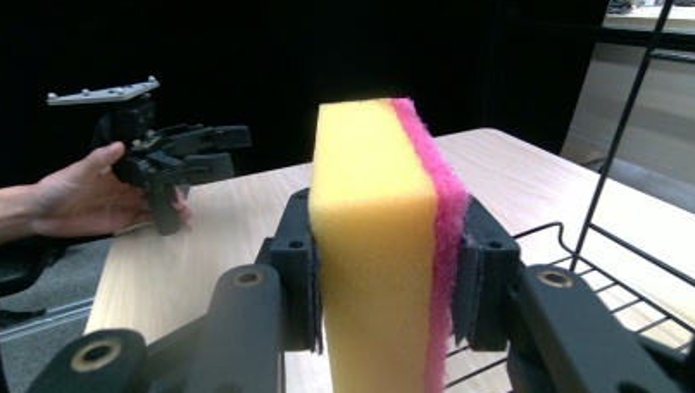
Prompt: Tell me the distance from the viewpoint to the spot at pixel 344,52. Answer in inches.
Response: Estimated at 37.3 inches.

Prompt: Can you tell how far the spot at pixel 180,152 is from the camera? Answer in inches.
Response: It's roughly 15.7 inches from the lens.

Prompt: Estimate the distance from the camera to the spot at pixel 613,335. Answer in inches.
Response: The spot at pixel 613,335 sits about 2.1 inches away.

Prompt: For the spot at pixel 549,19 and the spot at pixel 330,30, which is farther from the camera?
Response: The spot at pixel 549,19 is more distant.

